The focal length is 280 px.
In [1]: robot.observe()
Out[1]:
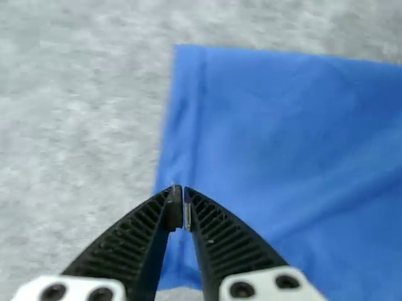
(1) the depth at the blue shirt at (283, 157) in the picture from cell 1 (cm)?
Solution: The camera is 17.5 cm from the blue shirt at (283, 157) in the picture from cell 1.
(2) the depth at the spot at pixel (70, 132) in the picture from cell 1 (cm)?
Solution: It's about 18.6 cm away.
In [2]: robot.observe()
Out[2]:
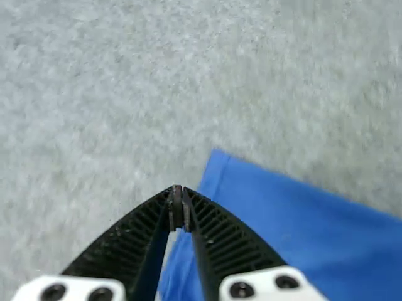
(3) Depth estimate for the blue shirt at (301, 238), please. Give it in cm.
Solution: That's 26.3 cm.
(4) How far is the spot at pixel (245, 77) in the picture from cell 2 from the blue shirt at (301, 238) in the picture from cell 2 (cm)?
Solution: Close to 16.2 cm.
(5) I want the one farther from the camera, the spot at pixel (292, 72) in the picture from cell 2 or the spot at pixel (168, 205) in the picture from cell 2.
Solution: I'd go with the spot at pixel (292, 72) in the picture from cell 2.
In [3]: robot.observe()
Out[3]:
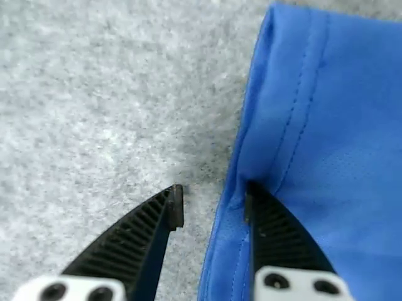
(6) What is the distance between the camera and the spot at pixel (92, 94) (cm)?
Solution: It's roughly 10.9 cm from the lens.
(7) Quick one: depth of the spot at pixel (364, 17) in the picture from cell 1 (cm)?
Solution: I'd say 16.1 cm.
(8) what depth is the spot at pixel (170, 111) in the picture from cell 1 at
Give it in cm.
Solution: 17.8 cm or so.
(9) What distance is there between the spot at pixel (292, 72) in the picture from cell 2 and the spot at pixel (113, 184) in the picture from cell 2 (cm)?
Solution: Somewhere around 20.8 cm.
